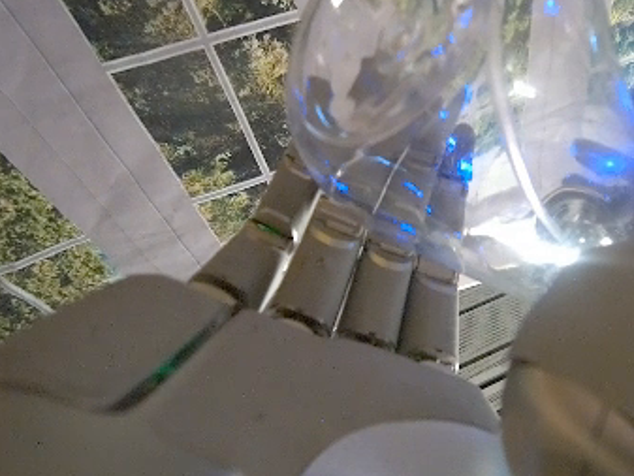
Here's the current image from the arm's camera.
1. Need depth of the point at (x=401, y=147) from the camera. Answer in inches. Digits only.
4.5
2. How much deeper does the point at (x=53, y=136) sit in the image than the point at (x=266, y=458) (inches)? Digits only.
21.6
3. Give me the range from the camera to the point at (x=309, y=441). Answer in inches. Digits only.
2.4
